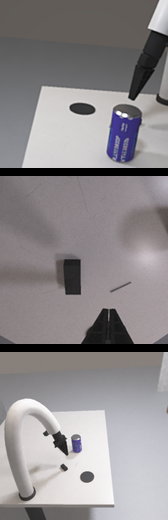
Between point [17, 333] and the block at pixel [72, 277], the lens is nearest to the block at pixel [72, 277].
Of point [116, 307] and point [81, 249], the camera is farther from point [116, 307].
Looking through the camera, point [116, 195] is about 18.5 cm away.
A straight line from the block at pixel [72, 277] to point [36, 269] would be 5.9 cm long.
